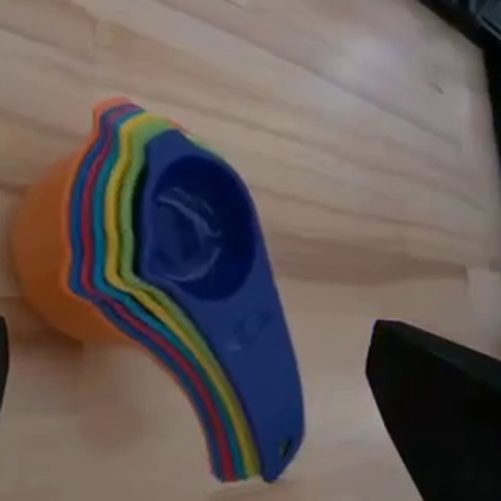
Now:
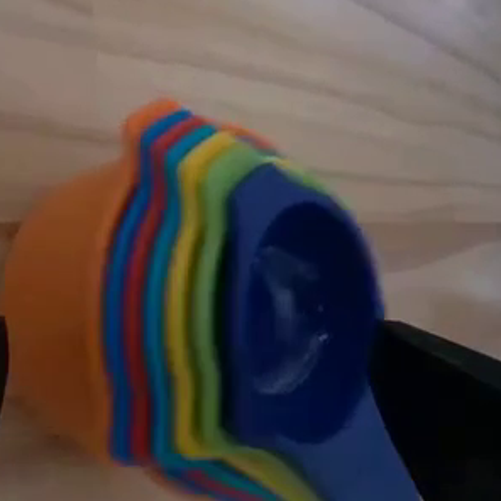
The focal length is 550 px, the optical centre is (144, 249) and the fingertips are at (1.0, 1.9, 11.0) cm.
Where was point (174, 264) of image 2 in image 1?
[110, 180]
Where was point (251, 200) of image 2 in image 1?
[159, 147]
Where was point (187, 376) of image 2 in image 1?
[114, 241]
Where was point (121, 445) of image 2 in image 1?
[76, 284]
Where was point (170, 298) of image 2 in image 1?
[107, 197]
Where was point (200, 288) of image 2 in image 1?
[124, 192]
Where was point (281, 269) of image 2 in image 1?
[193, 204]
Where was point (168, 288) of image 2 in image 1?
[106, 192]
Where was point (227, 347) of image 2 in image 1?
[139, 226]
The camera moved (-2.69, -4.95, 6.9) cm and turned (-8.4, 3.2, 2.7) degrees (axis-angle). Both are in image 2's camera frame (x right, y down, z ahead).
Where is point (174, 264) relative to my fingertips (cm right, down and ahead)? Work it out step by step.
In image 1: (110, 180)
Lens distortion: small
Without the rotation = (110, 180) rotated by (8.4, -3.2, -2.7) degrees = (72, 98)
Parallax in y = 98 - 264 = -166 px
Pixels from centre = 98 - 249 = -151 px
Depth = (focal length * move down - pixels from centre * move ahead) / parallax = (550 * (-4.95) - (-151) * 6.9) / (-166) = (-2722.5 - (-1041.9)) / (-166) = -1680.6 / (-166) = 10.1 cm
Right of the camera = (x - centre x) * depth / focal length = (174 - 144) * 10.1 / 550 = 0.6 cm
Down from the camera = (y - centre y) * depth / focal length = (264 - 249) * 10.1 / 550 = 0.3 cm
From the fingertips = (right, down, depth) - fingertips = (0.6, 0.3, 10.1) - (1.0, 1.9, 11.0) = (-0.4, -1.6, -0.9) cm
Would the fingertips close on that exact spot? no
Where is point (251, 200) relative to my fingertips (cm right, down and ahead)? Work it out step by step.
In image 1: (159, 147)
Lens distortion: small
Without the rotation = (159, 147) rotated by (8.4, -3.2, -2.7) degrees = (121, 61)
Parallax in y = 61 - 200 = -139 px
Pixels from centre = 61 - 249 = -188 px
Depth = (focal length * move down - pixels from centre * move ahead) / parallax = (550 * (-4.95) - (-188) * 6.9) / (-139) = (-2722.5 - (-1297.2)) / (-139) = -1425.3 / (-139) = 10.3 cm
Right of the camera = (x - centre x) * depth / focal length = (251 - 144) * 10.3 / 550 = 2.0 cm
Down from the camera = (y - centre y) * depth / focal length = (200 - 249) * 10.3 / 550 = -0.9 cm
From the fingertips = (right, down, depth) - fingertips = (2.0, -0.9, 10.3) - (1.0, 1.9, 11.0) = (1.0, -2.8, -0.7) cm
Would the fingertips close on that exact spot? no
